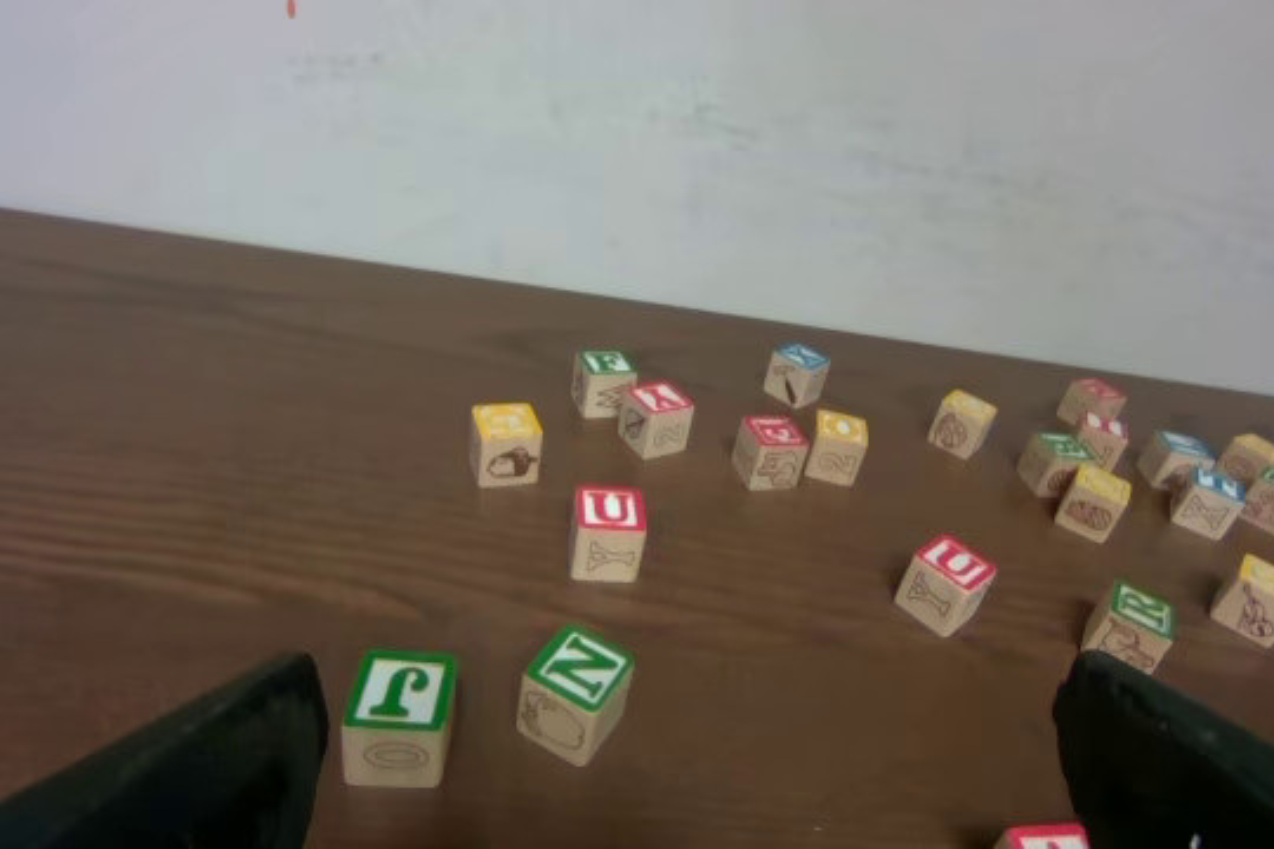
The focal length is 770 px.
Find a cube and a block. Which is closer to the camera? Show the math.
Cube: at (949, 576), depth ≈ 34.5 cm
Block: at (576, 680), depth ≈ 25.9 cm
Comparison: 25.9 < 34.5
Closer to the camera: block
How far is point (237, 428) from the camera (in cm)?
38.6
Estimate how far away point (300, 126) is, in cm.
53.4
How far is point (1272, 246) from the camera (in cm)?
64.0
